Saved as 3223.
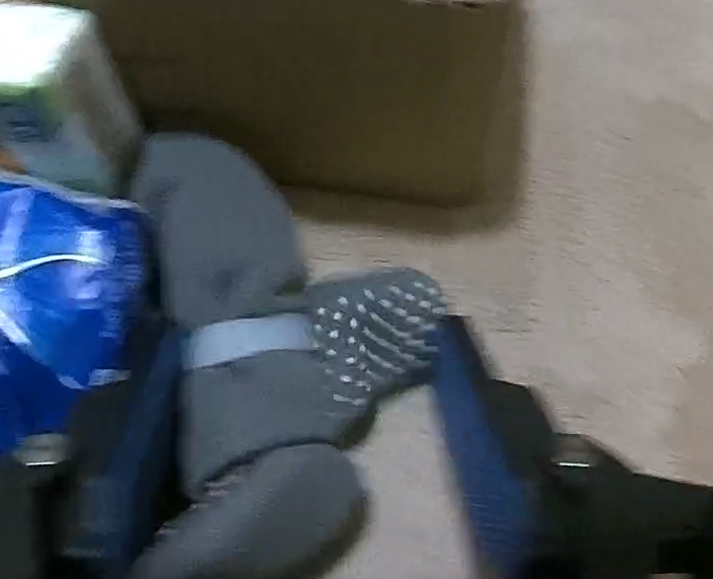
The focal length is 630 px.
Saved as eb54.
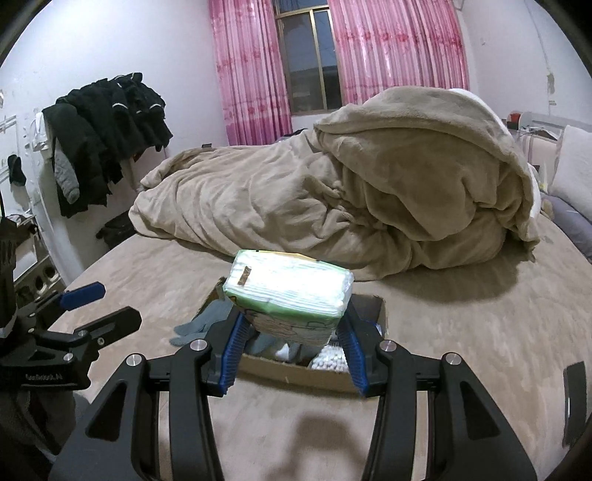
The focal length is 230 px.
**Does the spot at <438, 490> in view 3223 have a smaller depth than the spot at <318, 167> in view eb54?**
Yes.

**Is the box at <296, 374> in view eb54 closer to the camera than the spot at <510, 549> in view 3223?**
No.

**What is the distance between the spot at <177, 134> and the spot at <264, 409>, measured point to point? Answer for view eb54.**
About 262.0 cm.

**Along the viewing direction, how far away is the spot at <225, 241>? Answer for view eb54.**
About 52.3 cm.

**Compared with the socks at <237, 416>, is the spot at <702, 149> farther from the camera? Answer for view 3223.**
Yes.

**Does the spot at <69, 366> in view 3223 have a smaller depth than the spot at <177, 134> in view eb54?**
Yes.

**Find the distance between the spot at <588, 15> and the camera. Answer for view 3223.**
About 19.0 cm.

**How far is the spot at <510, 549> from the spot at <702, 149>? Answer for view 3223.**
About 13.2 cm.

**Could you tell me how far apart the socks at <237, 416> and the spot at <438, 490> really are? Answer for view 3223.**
About 4.3 cm.

